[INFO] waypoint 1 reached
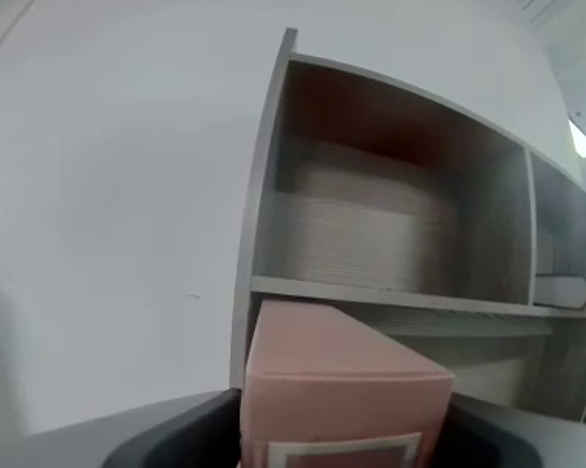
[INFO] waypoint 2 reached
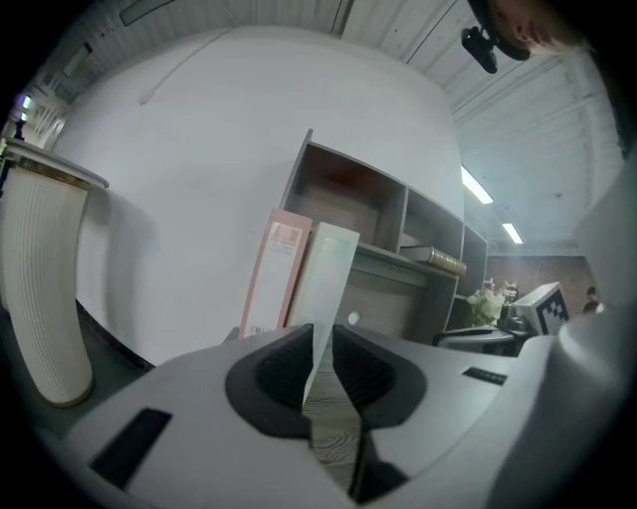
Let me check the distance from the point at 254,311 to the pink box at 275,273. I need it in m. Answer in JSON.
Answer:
{"answer_m": 0.060}
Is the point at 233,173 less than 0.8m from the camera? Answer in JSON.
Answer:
{"answer": true}
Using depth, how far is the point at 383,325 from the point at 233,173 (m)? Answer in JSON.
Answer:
{"answer_m": 0.748}
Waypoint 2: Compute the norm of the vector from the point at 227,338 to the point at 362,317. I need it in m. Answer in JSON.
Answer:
{"answer_m": 0.426}
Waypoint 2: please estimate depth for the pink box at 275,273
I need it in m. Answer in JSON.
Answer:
{"answer_m": 0.189}
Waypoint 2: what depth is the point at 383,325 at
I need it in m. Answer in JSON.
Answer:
{"answer_m": 0.506}
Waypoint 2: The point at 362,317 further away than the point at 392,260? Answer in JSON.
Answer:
{"answer": true}
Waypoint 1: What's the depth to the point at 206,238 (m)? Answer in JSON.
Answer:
{"answer_m": 0.311}
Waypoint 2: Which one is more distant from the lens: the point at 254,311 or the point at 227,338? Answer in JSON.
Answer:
{"answer": "point at 227,338"}
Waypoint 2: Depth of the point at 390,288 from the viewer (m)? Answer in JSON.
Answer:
{"answer_m": 0.507}
